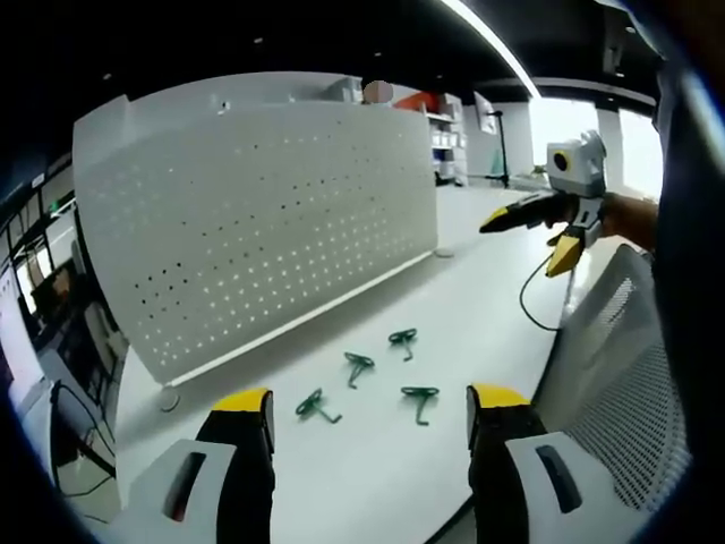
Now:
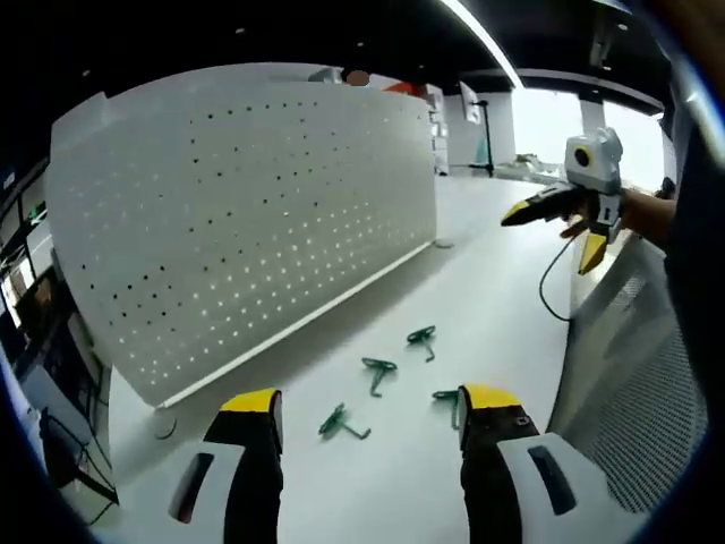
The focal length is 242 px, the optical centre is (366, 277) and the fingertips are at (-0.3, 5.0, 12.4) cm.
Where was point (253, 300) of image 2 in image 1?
[256, 297]
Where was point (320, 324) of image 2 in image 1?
[315, 323]
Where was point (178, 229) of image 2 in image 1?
[192, 233]
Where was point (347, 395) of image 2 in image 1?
[326, 384]
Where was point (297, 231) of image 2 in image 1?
[297, 239]
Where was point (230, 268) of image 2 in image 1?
[237, 268]
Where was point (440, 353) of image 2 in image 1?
[418, 353]
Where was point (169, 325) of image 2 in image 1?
[181, 314]
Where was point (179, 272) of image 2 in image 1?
[192, 269]
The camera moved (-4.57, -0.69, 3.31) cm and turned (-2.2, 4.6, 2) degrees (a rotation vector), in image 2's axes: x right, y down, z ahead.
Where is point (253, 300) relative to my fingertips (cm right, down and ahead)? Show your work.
Match in image 1: (256, 297)
Lens distortion: too large to triangulate
Estimated depth ≈ 30.8 cm
Right of the camera ≈ -15.8 cm
Down from the camera ≈ 3.2 cm
Offset = (right, down, depth) − fingertips = (-15.8, 3.2, 30.8) − (-0.3, 5.0, 12.4) = (-15.5, -1.8, 18.4) cm
Between the fingers? no
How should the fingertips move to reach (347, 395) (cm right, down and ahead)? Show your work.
Match in image 1: (326, 384)
Lens distortion: small
With the camera's turn undone = (326, 384) rotated by (2.2, -4.6, -2) degrees = (310, 376)
Disparity in x = 310 − 347 = -37 px
Pixels from centre = 310 − 366 = -56 px
Depth = (focal length × move right − pixels from centre × move ahead) ÷ disparity = (242 × (-4.57) − (-56) × 3.31) ÷ (-37) = (-1105.94 − (-185.36)) ÷ (-37) = -920.58 ÷ (-37) = 24.9 cm
Right of the camera ≈ -2.1 cm
Down from the camera ≈ 13.2 cm
Offset = (right, down, depth) − fingertips = (-2.1, 13.2, 24.9) − (-0.3, 5.0, 12.4) = (-1.8, 8.2, 12.5) cm
Between the fingers? no
